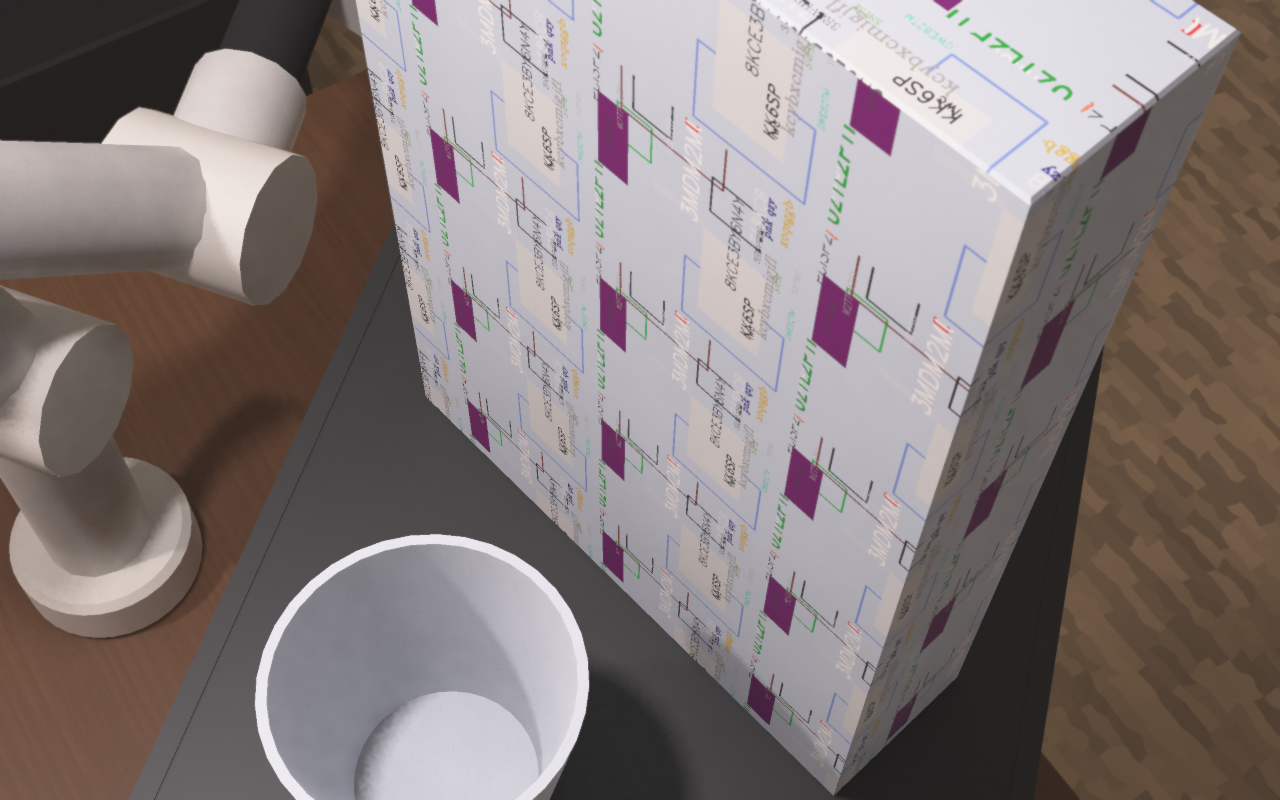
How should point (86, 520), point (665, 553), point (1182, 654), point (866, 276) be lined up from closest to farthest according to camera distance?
point (866, 276), point (665, 553), point (86, 520), point (1182, 654)

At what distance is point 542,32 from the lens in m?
0.36

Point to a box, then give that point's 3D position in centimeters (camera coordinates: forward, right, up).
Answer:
(783, 297), at (35.1, 3.0, 2.2)

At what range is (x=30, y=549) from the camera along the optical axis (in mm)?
849

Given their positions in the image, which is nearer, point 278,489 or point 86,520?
point 278,489

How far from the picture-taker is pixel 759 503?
42.4 centimetres

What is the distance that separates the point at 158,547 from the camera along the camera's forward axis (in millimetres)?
851

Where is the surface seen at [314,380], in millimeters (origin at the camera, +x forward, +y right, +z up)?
(948, -186, 11)

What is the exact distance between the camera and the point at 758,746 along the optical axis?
52.2 cm

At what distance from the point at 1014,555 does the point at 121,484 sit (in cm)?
45.2

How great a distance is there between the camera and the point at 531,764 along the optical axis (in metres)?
0.51

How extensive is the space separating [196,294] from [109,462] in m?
0.21

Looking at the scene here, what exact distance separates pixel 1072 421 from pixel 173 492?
488 mm

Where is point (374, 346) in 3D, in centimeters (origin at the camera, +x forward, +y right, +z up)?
(60.2, -9.6, 1.9)

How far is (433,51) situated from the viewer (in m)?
0.41

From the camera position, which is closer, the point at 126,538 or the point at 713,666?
the point at 713,666

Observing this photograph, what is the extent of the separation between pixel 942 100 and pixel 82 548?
63.7cm

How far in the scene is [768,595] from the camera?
0.46 metres
